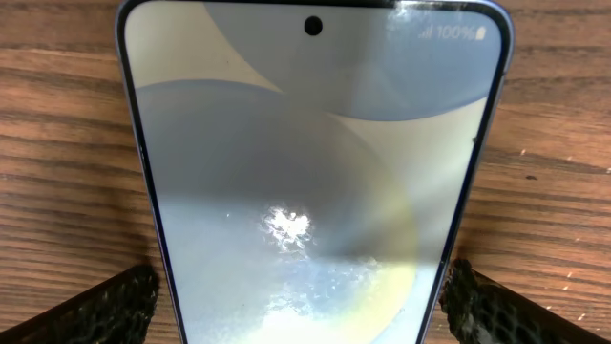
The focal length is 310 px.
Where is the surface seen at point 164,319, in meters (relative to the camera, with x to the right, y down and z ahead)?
(-0.048, 0.050, 0.105)

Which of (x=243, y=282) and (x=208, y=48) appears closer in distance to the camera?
(x=208, y=48)

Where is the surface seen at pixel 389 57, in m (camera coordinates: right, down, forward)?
(0.017, -0.024, 0.064)

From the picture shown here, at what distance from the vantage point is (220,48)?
64 mm

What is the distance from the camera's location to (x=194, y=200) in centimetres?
8.0

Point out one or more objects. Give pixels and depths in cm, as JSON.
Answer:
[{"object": "phone", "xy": [305, 143], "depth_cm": 7.2}]

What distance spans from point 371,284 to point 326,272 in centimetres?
1.4

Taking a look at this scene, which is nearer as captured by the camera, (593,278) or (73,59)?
(73,59)

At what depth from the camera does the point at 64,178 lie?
8.2 cm

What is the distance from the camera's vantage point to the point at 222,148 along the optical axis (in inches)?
2.89

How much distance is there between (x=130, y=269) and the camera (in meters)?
0.09

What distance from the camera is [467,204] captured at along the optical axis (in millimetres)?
84

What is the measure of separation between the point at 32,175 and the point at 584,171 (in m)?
0.14

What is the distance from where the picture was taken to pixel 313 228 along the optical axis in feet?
0.27

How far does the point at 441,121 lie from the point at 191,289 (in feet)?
0.28

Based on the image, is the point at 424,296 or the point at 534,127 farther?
the point at 424,296

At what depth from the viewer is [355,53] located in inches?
2.52
